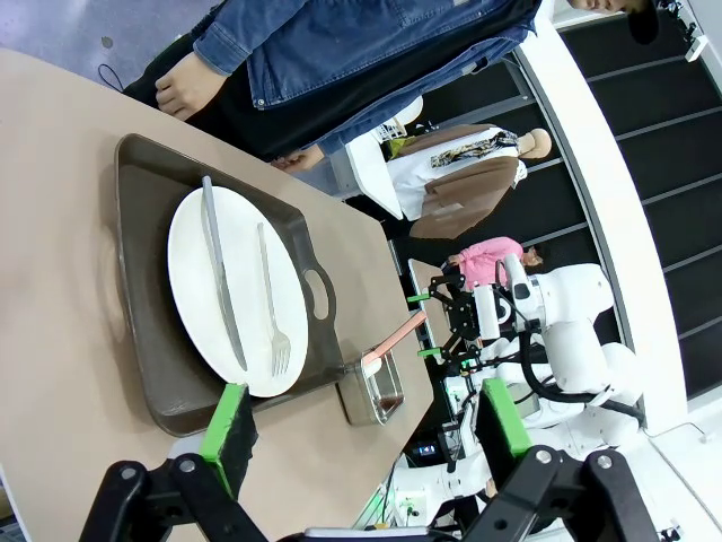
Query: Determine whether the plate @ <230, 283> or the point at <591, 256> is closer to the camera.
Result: the plate @ <230, 283>
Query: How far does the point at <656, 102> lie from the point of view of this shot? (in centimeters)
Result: roughly 360.9cm
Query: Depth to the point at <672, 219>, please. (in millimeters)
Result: roughly 3619mm
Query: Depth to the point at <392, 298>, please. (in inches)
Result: roughly 44.8in
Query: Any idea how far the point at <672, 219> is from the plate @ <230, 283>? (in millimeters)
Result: roughly 4883mm
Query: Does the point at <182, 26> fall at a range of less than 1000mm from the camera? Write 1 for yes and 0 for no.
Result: 0
